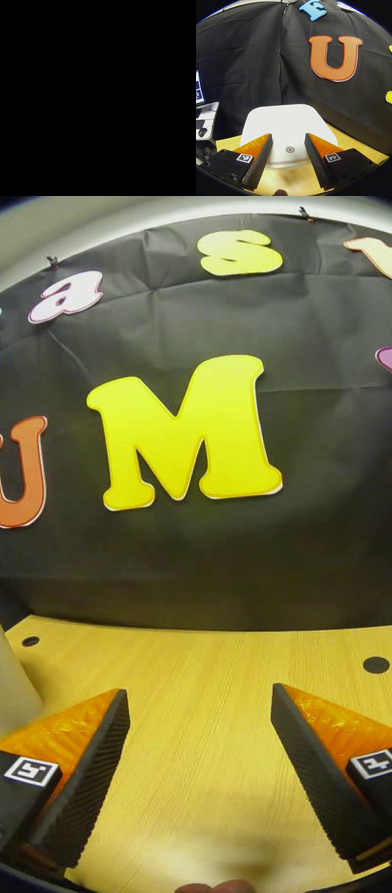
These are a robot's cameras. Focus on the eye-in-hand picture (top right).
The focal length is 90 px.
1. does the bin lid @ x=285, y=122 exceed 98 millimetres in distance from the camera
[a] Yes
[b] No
[a] Yes
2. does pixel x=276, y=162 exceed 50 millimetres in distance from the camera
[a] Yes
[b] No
[a] Yes
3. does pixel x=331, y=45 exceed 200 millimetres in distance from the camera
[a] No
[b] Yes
[b] Yes
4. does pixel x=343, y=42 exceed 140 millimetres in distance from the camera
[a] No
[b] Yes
[b] Yes
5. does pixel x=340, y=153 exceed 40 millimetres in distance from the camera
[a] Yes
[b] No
[a] Yes
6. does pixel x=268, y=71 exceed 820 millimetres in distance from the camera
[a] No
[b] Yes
[a] No
